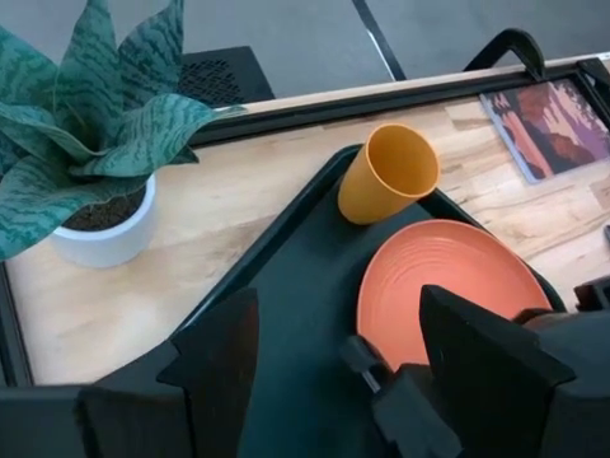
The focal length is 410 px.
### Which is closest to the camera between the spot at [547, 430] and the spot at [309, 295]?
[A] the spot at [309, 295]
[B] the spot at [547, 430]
B

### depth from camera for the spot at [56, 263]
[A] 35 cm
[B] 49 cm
A

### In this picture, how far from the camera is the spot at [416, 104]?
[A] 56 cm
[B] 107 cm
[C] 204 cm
A

